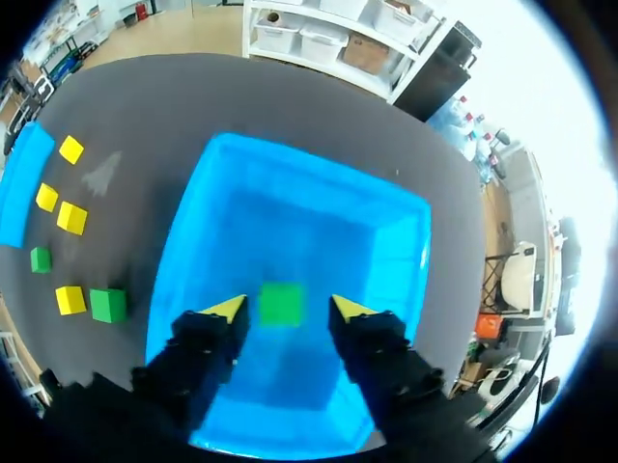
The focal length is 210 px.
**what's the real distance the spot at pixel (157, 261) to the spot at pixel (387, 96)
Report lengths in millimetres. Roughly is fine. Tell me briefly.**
About 1522 mm, straight-line.

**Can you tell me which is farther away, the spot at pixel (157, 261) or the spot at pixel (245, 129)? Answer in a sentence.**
The spot at pixel (245, 129) is the farther one.

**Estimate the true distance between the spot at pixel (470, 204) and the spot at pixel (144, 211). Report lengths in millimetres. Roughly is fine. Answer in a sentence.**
I get 447 mm.

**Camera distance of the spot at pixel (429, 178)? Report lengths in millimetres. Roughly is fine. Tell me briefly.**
232 mm from the camera.

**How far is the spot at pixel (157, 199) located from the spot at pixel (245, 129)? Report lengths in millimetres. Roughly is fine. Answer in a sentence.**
It's about 119 mm.

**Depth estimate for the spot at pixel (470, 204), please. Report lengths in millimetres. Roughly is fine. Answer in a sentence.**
It's about 244 mm away.

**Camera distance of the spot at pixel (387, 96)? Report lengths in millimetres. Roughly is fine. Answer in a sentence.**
The camera is 1104 mm from the spot at pixel (387, 96).

